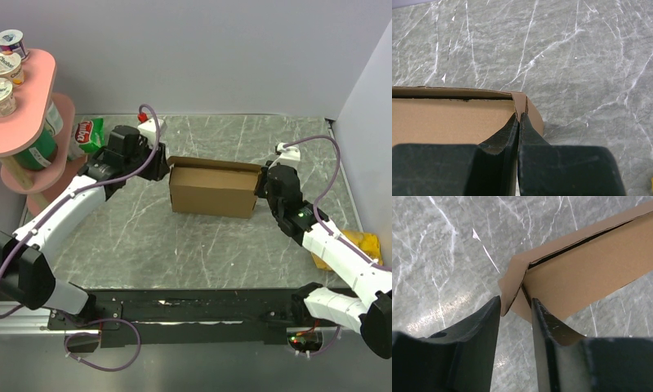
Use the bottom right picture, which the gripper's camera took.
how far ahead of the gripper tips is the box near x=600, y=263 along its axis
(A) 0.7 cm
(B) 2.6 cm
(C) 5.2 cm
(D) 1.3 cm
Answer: (C)
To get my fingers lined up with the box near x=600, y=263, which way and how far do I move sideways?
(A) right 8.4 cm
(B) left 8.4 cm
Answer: (A)
